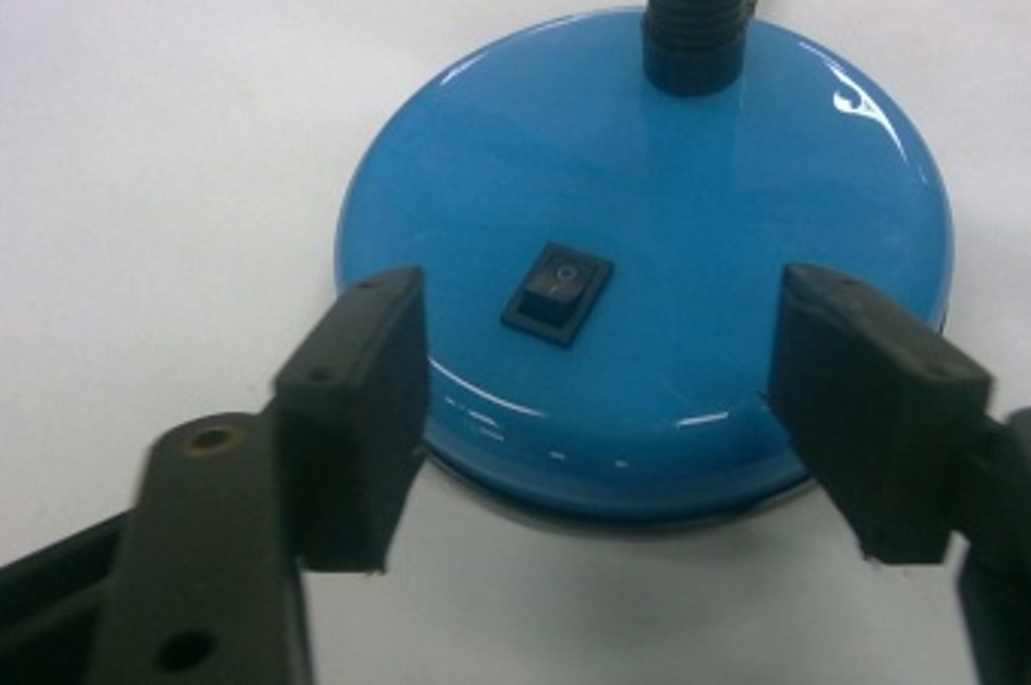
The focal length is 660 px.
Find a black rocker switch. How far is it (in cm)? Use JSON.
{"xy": [547, 307], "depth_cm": 12.8}
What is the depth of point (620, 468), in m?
0.120
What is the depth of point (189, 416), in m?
0.156
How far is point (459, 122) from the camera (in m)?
0.162
